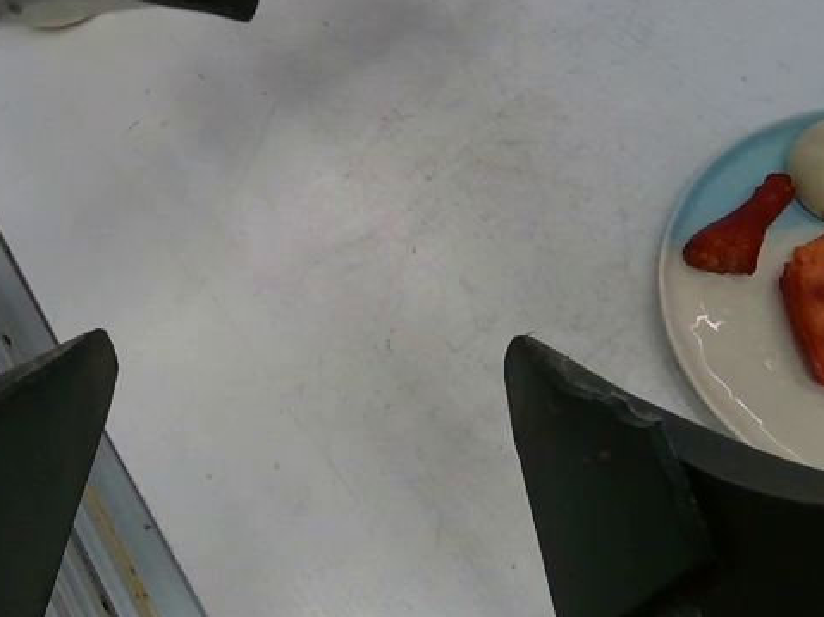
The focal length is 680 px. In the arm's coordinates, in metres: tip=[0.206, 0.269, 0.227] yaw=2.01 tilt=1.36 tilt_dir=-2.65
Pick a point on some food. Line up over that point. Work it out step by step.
Food: at (723, 248)
Spot straight below the gripper: (418, 497)
Gap right in the image ≈ 0.155 m
Gap up in the image ≈ 0.106 m
Image right, in the arm's axes = (cos(yaw), sin(yaw)) = (cos(2.01), sin(2.01)) = (-0.425, 0.905)
Image up, in the arm's axes = (-sin(yaw), cos(yaw)) = (-0.905, -0.425)
Move = gap right · image right + gap up · image up = 0.155 · (-0.425, 0.905) + 0.106 · (-0.905, -0.425) = (-0.162, 0.095) m
Target = tip + move = (0.206, 0.269) + (-0.162, 0.095) = (0.044, 0.364) m
Length of the move = √((-0.162)² + 0.095²) = 0.188 m
Lined up before moving (within 0.02 m)? 0.188 ≥ 0.02, so no
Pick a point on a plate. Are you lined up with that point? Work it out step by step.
Plate: at (726, 327)
Spot straight below the gripper: (418, 497)
Gap right in the image ≈ 0.156 m
Gap up in the image ≈ 0.075 m
Image right, in the arm's axes = (cos(yaw), sin(yaw)) = (cos(2.01), sin(2.01)) = (-0.425, 0.905)
Image up, in the arm's axes = (-sin(yaw), cos(yaw)) = (-0.905, -0.425)
Move = gap right · image right + gap up · image up = 0.156 · (-0.425, 0.905) + 0.075 · (-0.905, -0.425) = (-0.134, 0.109) m
Target = tip + move = (0.206, 0.269) + (-0.134, 0.109) = (0.072, 0.378) m
Length of the move = √((-0.134)² + 0.109²) = 0.173 m
Lined up (within 0.02 m)? 0.173 ≥ 0.02, so no
